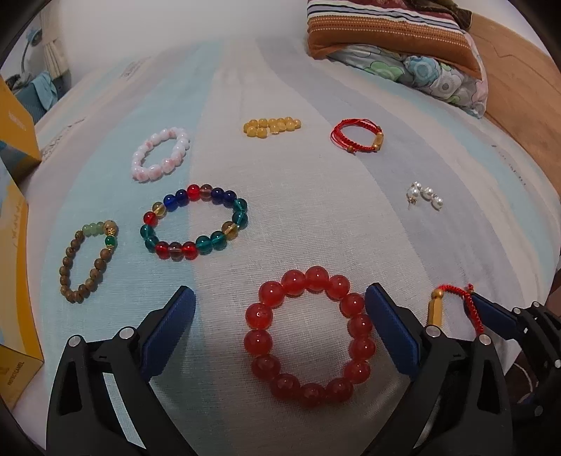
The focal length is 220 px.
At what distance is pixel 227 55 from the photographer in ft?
1.730

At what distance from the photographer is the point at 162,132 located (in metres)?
0.185

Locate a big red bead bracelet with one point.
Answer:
[309,333]

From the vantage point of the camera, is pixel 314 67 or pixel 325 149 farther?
pixel 314 67

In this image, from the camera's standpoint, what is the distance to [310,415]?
74mm

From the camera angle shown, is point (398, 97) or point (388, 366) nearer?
point (388, 366)

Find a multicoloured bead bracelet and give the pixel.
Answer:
(195,223)

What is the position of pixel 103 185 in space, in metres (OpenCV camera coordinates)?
(-0.163, -0.042, 0.148)

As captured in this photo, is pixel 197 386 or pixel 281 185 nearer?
pixel 197 386

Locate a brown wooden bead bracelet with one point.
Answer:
(88,260)

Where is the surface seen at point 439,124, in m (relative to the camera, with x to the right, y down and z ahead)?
(0.322, -0.213, 0.303)

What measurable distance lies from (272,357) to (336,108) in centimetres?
29.4

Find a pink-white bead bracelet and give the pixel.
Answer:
(161, 154)

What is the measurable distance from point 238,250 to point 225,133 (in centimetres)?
13.3

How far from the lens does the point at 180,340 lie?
92 millimetres

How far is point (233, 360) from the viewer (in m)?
0.089

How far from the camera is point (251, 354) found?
0.296 feet

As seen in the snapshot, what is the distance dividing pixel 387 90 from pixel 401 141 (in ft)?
1.081

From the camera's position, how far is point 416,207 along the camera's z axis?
0.153 m

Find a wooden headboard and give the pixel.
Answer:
(519, 77)

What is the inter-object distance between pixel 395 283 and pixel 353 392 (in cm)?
6.8

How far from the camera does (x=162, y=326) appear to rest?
7.3 centimetres
